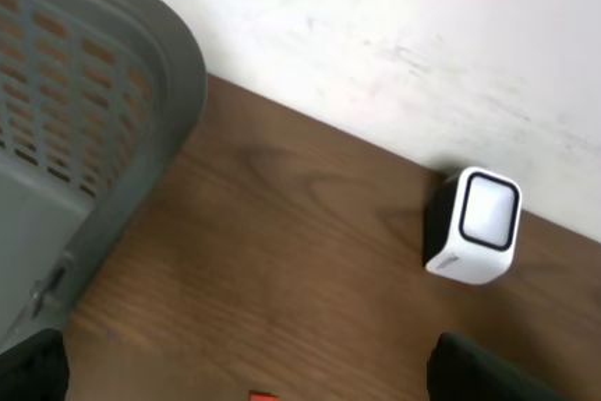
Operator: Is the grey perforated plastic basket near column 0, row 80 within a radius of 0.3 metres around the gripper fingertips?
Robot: No.
